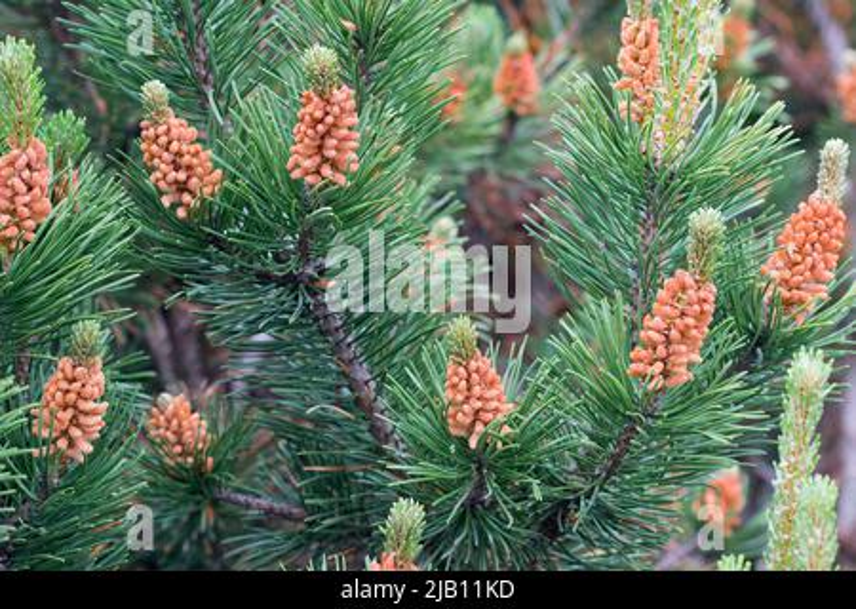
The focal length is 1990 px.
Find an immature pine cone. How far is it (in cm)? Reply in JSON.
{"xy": [811, 240], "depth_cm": 66.8}
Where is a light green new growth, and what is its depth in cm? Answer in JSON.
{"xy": [796, 453], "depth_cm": 67.2}
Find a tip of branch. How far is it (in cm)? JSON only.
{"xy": [704, 240], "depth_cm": 63.5}
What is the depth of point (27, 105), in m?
0.644
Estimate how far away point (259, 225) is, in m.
0.690
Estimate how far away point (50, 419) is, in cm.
65.6
